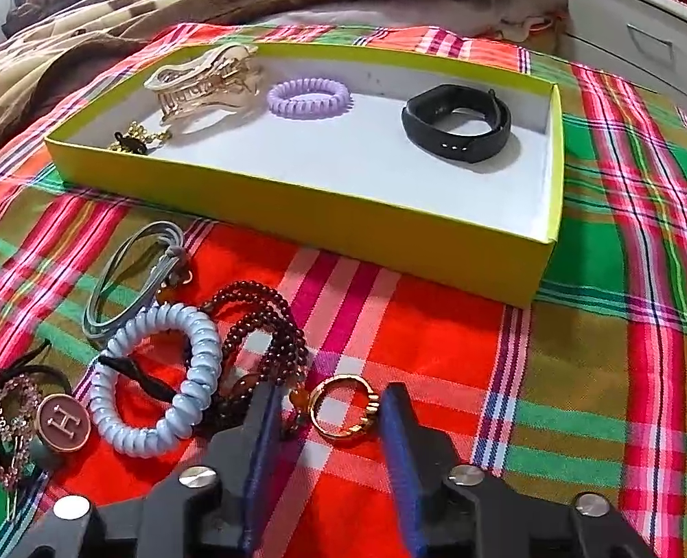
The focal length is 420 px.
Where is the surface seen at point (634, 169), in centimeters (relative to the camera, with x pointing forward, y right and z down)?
(20.7, 17.8, -6.8)

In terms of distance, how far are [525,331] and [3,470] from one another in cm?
19.4

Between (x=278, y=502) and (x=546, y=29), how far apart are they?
0.982m

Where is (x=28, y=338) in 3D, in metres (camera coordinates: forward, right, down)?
(0.147, -0.138, 0.025)

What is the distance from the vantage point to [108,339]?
14.1 centimetres

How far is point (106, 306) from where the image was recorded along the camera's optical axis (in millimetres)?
157

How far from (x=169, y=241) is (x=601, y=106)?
0.303 meters

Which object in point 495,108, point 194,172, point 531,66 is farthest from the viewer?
point 531,66

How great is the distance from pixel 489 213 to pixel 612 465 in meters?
0.117

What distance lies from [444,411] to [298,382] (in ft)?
0.156

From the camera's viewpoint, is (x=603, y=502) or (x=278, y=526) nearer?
(x=603, y=502)

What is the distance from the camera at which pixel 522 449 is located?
114mm

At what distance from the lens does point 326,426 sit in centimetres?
12.4

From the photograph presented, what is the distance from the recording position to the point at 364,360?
0.452 feet

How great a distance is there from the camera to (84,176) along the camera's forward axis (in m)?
0.207

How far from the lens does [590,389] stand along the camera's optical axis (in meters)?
0.124

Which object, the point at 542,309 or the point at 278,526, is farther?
the point at 542,309

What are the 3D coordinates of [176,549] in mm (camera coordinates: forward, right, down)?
(56, -27, 45)

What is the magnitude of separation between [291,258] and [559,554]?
139 millimetres

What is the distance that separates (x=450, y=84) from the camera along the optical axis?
22.9 cm

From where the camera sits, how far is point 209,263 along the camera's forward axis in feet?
0.552

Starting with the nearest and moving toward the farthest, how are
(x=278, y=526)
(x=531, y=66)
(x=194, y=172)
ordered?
(x=278, y=526)
(x=194, y=172)
(x=531, y=66)

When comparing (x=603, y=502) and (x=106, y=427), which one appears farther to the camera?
(x=106, y=427)
